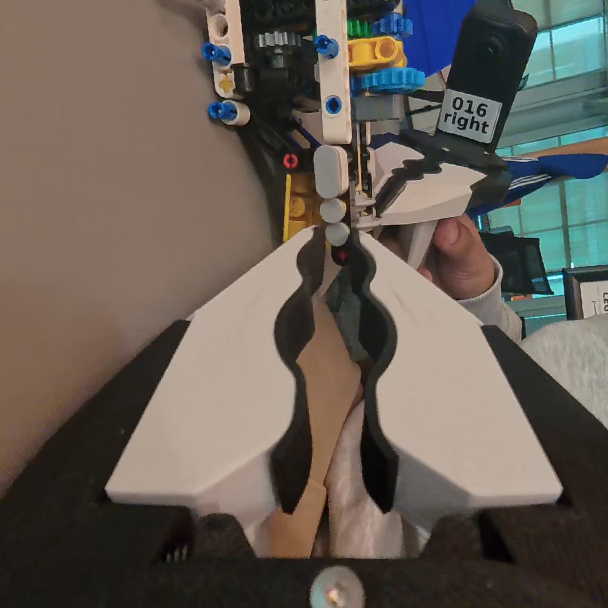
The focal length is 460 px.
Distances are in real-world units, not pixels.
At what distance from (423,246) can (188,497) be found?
0.21 metres

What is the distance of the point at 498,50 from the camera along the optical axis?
0.26 metres

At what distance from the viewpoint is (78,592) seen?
0.191 ft

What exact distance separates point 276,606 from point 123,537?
0.076 feet

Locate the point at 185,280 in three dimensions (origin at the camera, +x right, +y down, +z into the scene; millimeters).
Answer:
(-30, -7, 123)

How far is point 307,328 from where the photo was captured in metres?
0.11

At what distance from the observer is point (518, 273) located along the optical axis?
2.32m

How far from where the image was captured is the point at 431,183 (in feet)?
0.70

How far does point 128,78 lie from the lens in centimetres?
11.1

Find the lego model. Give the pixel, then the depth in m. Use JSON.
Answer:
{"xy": [330, 19], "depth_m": 0.129}

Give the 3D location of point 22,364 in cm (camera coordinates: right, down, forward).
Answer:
(-4.5, 0.9, 8.0)

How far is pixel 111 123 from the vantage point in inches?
4.11

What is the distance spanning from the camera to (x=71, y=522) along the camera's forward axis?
65 millimetres
